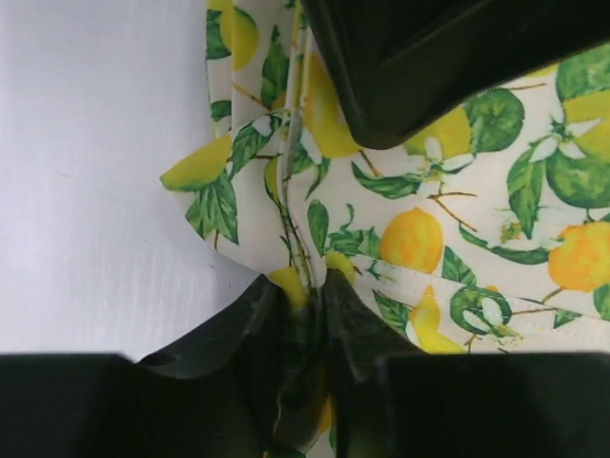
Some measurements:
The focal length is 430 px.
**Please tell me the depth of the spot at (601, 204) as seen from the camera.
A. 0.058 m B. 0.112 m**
B

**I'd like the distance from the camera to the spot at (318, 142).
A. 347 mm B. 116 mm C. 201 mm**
B

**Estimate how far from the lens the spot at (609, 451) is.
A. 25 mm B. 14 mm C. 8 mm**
A

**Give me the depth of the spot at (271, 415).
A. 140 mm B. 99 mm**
B

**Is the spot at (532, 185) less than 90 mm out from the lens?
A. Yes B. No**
B

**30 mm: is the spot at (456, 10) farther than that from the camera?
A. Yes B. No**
A

